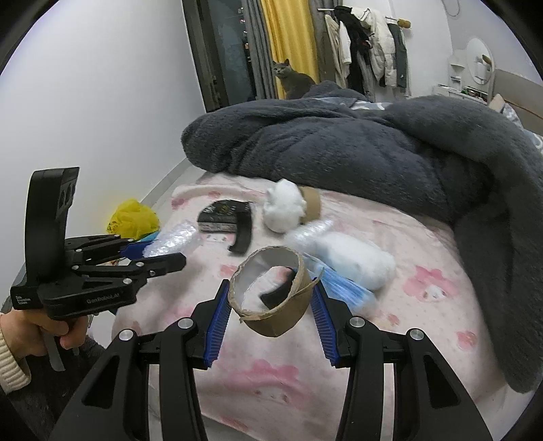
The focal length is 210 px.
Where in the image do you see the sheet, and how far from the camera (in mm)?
(424, 305), 153 mm

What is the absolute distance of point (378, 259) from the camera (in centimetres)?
15.1

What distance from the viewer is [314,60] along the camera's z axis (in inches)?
56.44

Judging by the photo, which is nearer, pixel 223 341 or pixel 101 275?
pixel 101 275

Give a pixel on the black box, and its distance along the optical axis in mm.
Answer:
[222,212], 276 mm

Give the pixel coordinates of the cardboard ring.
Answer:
(272,295)

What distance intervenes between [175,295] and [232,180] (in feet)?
0.824

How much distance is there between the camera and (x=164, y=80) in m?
1.331

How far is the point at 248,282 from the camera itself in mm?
131

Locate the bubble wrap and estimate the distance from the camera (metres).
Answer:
(170,239), 0.193 metres

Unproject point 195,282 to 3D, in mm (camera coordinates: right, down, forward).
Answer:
(-83, 59, 214)

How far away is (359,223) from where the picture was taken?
25.9cm

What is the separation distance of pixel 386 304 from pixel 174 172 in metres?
1.850

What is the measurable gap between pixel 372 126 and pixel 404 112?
0.246 feet

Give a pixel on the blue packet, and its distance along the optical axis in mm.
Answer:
(343, 288), 130 mm

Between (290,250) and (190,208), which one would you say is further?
(190,208)

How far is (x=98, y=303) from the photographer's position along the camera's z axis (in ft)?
0.321

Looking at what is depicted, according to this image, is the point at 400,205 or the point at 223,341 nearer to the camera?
the point at 223,341

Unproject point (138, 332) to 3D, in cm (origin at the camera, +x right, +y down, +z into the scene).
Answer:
(-15.1, 11.9, 18.0)

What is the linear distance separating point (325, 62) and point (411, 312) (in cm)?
196.7

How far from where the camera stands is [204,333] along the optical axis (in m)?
0.075

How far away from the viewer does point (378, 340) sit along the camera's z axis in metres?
0.062
